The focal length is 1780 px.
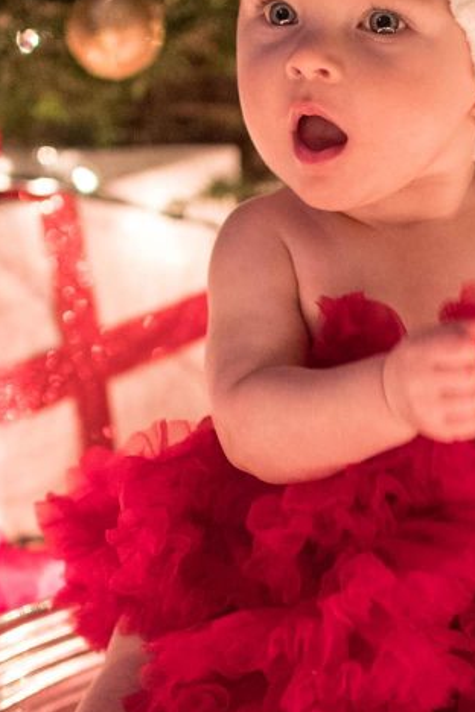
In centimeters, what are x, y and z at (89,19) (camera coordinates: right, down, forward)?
(-11, -26, 139)

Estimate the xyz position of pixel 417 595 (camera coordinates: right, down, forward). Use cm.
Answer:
(8, 11, 80)

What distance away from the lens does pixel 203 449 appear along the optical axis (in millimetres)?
918

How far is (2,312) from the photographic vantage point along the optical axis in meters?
1.49

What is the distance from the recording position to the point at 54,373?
1.50 metres

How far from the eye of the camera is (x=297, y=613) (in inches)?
32.2

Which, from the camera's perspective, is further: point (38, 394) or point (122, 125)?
point (122, 125)

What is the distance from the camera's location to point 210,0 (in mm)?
1455

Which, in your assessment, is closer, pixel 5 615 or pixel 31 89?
pixel 5 615

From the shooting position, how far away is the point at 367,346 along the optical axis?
848 mm

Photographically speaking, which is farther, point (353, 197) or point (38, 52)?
point (38, 52)

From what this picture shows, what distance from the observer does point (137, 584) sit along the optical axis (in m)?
0.88

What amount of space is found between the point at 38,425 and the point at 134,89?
306 millimetres

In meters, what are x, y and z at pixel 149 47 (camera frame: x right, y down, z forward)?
(-0.07, -0.24, 1.41)

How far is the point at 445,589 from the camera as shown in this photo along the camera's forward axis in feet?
2.65

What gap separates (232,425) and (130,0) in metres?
0.62

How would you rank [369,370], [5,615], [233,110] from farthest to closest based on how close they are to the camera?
1. [233,110]
2. [5,615]
3. [369,370]

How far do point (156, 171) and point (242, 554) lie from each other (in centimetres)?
79

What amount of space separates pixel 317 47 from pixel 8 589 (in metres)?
0.63

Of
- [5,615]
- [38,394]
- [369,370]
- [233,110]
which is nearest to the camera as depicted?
[369,370]

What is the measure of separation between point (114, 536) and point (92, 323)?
641mm

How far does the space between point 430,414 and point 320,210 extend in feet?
0.66

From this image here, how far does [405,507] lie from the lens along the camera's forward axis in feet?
2.73
